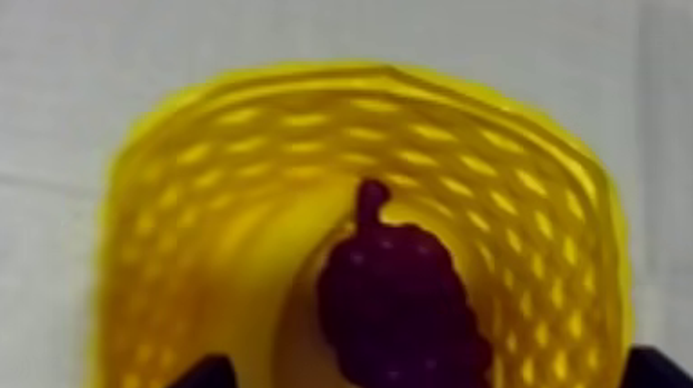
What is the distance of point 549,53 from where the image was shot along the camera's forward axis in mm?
365

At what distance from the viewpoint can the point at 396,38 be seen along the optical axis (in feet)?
1.170

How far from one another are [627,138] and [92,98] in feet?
0.909

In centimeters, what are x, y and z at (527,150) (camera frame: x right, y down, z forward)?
(6.4, -1.6, 24.4)

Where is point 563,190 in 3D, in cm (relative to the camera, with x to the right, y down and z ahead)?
(7.8, -0.2, 24.4)

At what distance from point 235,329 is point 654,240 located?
0.213 meters

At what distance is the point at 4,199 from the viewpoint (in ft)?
1.017

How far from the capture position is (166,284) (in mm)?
243

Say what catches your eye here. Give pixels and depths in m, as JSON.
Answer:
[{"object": "basket", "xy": [174, 242], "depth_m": 0.249}]

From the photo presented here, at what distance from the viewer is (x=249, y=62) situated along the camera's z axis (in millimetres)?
343

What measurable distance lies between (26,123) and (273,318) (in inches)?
6.23

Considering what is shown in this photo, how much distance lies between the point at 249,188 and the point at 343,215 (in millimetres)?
42

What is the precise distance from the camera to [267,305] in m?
0.292

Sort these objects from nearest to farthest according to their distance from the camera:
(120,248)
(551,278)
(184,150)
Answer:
1. (120,248)
2. (184,150)
3. (551,278)

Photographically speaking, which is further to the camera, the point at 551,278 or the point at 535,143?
the point at 551,278

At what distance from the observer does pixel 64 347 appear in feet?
0.961

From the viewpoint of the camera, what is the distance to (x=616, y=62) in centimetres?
36.8

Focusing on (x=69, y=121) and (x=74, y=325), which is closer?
(x=74, y=325)
